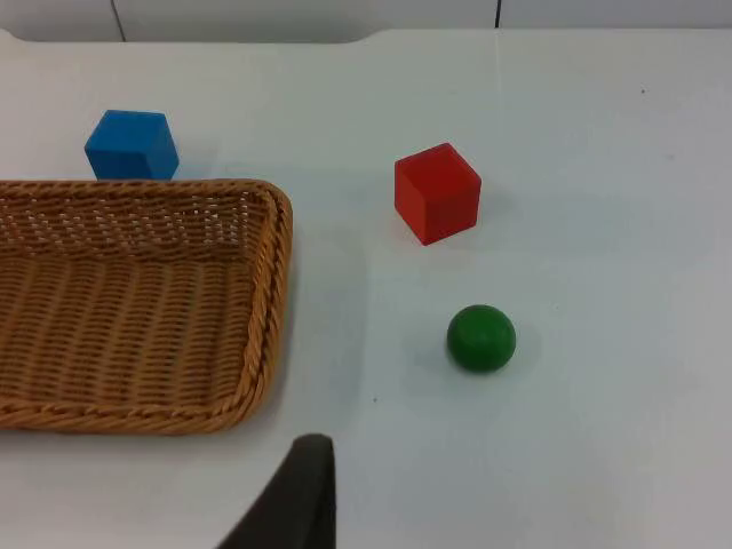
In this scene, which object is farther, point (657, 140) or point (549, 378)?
point (657, 140)

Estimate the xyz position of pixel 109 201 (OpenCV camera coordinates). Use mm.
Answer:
(-178, -65, 490)

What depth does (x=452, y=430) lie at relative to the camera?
1.407 ft

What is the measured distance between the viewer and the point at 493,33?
727 mm

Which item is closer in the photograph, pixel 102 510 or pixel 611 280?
pixel 102 510

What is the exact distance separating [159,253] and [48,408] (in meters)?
0.161

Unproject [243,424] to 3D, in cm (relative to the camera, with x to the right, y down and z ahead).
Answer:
(-7.6, 8.2, 43.6)

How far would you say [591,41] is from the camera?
71.1 cm

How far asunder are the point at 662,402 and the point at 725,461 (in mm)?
48

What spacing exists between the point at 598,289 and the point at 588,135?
0.589 feet

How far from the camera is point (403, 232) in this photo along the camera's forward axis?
542 millimetres

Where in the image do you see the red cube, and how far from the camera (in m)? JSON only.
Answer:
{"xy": [437, 192], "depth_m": 0.500}

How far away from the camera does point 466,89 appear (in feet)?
2.179

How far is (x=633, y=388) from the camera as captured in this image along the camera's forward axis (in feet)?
1.458

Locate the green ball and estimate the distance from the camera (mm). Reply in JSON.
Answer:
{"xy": [480, 337], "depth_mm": 429}

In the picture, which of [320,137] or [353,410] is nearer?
[353,410]

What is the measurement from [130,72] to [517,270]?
440mm

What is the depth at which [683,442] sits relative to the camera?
419 mm

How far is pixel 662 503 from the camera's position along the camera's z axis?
0.395 meters
